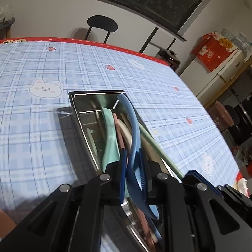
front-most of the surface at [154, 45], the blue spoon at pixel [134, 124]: The blue spoon at pixel [134, 124].
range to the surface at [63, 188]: 6.7 cm.
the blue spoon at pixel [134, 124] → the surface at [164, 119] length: 18.2 cm.
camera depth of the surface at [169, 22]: 116.6 cm.
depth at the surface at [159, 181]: 7.5 cm.
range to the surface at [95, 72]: 28.2 cm.
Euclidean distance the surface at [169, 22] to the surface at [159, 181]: 179.8 cm.
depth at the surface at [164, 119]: 29.6 cm.
